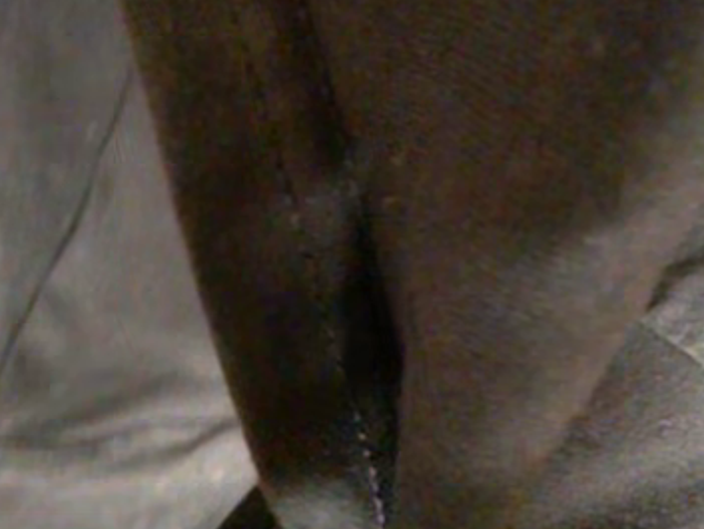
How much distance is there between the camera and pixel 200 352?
8.24 inches

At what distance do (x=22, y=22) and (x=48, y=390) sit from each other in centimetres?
12.2

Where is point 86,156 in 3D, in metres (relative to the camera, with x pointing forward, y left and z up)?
(0.175, 0.071, 0.029)

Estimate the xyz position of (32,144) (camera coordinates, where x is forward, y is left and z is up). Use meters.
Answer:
(0.174, 0.085, 0.032)

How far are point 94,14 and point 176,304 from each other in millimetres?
84

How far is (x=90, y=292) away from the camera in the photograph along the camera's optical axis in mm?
199

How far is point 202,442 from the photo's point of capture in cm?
23.0

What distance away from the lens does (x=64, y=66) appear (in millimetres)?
163

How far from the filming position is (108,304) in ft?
0.660

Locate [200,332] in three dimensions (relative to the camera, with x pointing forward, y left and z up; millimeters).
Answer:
(206, 48, -21)

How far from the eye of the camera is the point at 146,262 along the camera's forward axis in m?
0.192

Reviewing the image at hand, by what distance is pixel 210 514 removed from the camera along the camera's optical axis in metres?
0.250

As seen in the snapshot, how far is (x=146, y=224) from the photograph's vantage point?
0.186 metres

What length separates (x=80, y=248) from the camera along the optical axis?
0.191 meters
